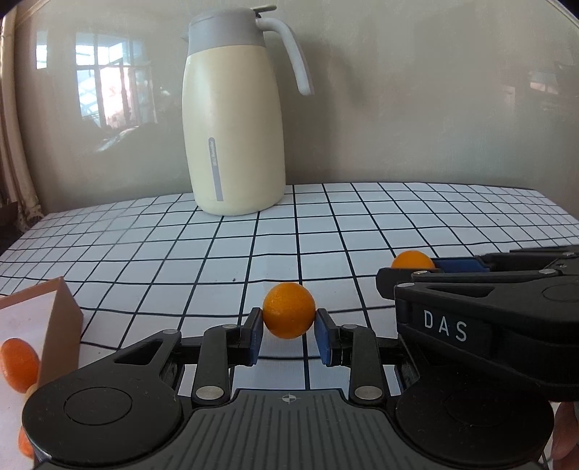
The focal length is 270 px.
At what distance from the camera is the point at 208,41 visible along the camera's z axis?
0.235m

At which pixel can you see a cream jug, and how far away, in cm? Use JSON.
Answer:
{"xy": [233, 123], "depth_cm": 28.4}

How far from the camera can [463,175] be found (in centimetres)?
44.8

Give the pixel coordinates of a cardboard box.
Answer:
[60,318]

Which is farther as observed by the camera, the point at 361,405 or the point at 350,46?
the point at 350,46

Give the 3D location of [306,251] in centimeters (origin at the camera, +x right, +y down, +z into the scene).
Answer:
(1.6, 0.2, 27.0)

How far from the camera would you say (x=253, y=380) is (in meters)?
0.153

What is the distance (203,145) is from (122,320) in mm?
214

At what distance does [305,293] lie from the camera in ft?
0.495

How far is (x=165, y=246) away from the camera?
29.3 centimetres

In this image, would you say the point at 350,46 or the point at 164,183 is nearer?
the point at 350,46

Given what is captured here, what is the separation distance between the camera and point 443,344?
0.070m

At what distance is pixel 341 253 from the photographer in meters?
0.264

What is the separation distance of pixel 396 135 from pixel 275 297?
0.403 meters

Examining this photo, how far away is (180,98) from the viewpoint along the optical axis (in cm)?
38.2

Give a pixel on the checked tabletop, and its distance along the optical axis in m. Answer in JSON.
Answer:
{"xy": [181, 253], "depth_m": 0.278}

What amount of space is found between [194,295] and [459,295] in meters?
0.205

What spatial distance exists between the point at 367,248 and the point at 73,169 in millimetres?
601

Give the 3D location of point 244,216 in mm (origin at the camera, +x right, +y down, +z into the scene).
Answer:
(-59, -43, 344)

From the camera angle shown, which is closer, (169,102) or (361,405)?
(361,405)
